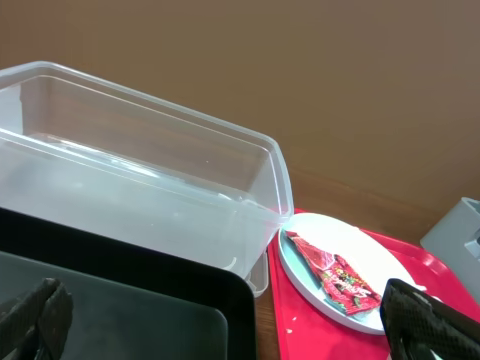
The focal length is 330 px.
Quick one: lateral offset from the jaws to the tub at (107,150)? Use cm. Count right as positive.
-16.2
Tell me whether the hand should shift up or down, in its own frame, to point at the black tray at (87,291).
down
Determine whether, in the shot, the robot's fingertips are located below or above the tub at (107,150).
below
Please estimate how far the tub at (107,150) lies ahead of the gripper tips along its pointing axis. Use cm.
34.2
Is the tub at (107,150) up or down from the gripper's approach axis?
down
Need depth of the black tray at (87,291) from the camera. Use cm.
26.9
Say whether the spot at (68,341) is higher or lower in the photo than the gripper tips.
lower
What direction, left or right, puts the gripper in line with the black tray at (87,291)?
left
